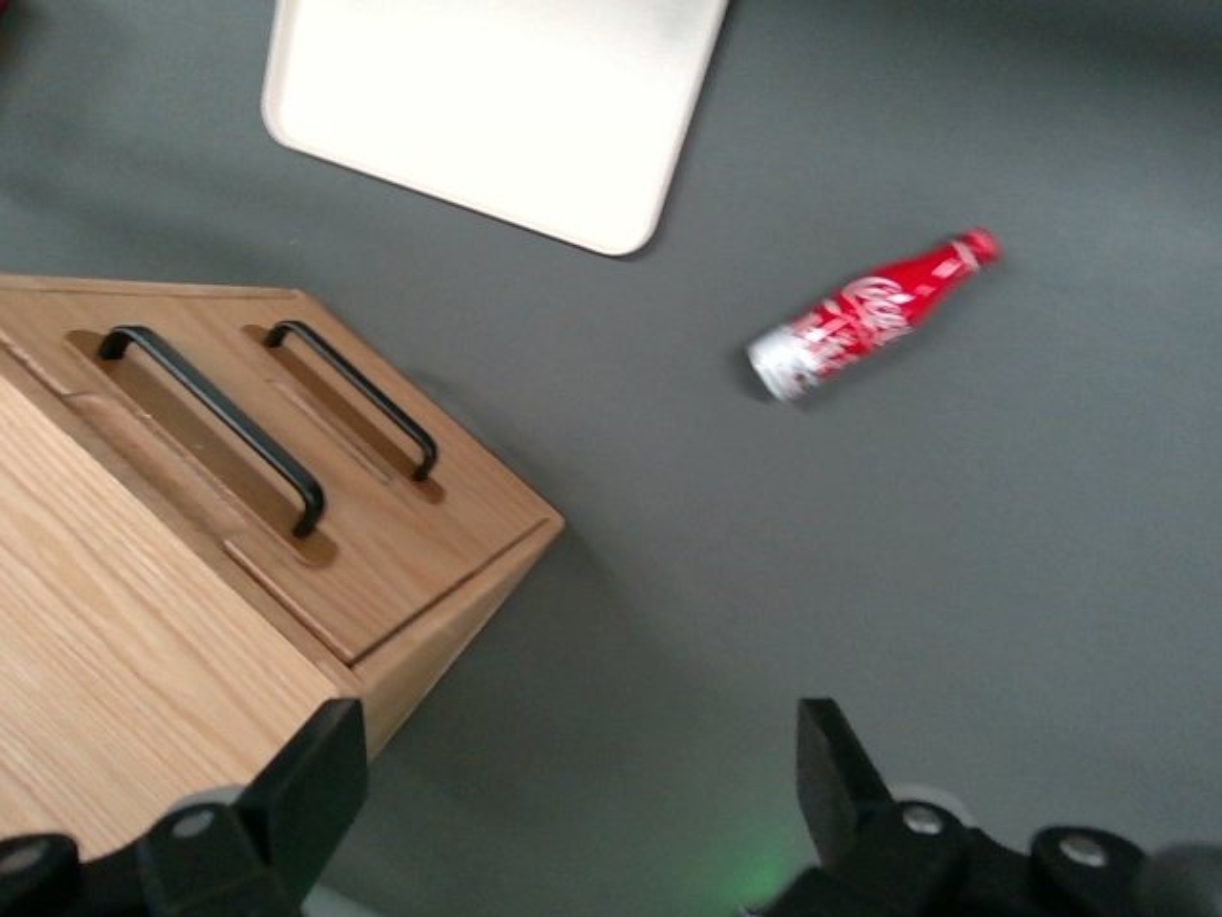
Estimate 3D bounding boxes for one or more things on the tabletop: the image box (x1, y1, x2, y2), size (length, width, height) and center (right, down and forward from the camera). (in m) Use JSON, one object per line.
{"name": "red coca-cola bottle", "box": [748, 227, 1001, 401], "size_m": [0.189, 0.054, 0.034], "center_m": [0.197, -0.113, 0.554]}

